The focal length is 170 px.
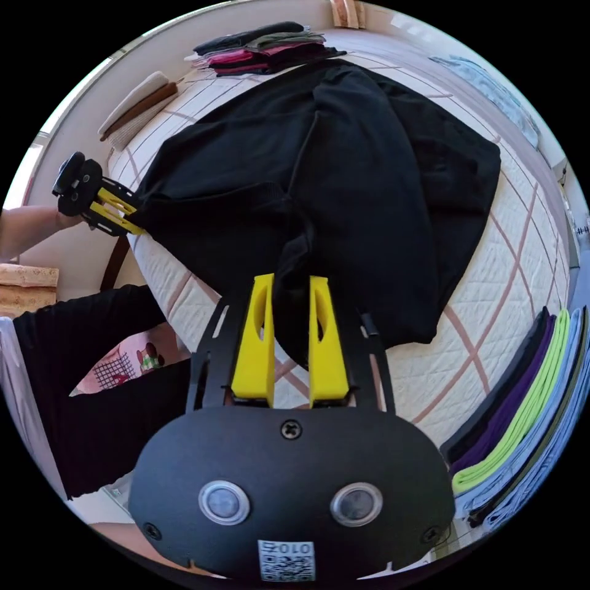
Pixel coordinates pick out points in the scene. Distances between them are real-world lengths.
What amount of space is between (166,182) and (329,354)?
350mm

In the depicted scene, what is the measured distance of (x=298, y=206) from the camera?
160 millimetres

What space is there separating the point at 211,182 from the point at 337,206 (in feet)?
0.56

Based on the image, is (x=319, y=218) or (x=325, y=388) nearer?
(x=325, y=388)

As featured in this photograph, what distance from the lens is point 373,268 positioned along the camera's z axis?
0.508 feet

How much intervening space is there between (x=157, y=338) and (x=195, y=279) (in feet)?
1.76

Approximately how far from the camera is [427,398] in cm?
15.3

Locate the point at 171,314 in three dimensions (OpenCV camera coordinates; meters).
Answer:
(-0.185, 0.020, 0.215)

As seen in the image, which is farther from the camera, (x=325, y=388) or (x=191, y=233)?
(x=191, y=233)

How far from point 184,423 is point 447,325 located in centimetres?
24.1

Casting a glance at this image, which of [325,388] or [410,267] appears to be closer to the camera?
[325,388]

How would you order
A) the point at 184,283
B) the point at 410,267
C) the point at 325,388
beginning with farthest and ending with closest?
the point at 184,283, the point at 410,267, the point at 325,388

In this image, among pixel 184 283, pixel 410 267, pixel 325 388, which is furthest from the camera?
pixel 184 283

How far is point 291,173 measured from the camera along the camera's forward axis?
163 mm

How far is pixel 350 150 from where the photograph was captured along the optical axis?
148mm

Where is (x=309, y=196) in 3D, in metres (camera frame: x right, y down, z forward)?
(0.014, -0.109, 0.159)

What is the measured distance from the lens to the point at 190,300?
203 mm

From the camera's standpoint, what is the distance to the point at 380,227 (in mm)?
151

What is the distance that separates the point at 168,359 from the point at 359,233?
741 mm

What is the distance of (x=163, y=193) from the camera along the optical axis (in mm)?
199

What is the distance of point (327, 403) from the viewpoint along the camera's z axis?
62mm

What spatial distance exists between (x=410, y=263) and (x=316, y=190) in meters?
0.12

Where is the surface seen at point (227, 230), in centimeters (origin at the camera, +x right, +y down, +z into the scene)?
(-8.5, -8.7, 19.1)
